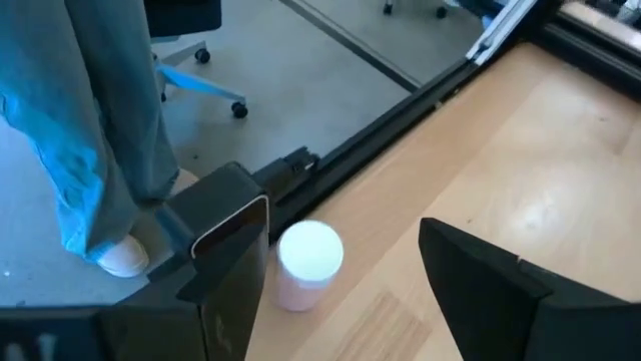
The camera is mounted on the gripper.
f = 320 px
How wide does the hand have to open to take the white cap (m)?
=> 0.026 meters
